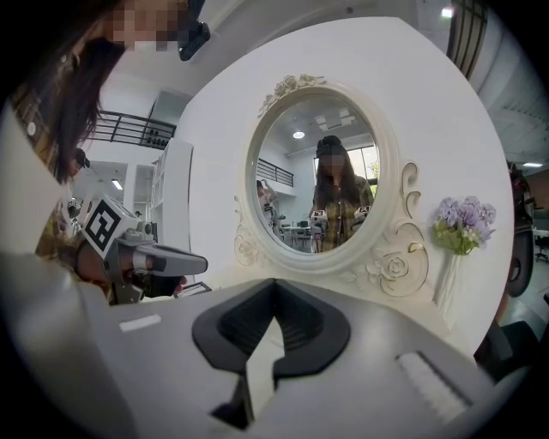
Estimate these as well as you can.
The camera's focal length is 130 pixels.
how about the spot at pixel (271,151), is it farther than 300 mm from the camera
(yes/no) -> Yes
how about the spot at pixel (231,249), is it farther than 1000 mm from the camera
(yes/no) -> No
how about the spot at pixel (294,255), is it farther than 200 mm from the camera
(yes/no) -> Yes
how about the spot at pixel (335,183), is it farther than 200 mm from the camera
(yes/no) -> Yes
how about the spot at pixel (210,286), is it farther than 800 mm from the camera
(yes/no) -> No
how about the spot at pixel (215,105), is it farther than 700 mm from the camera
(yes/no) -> Yes
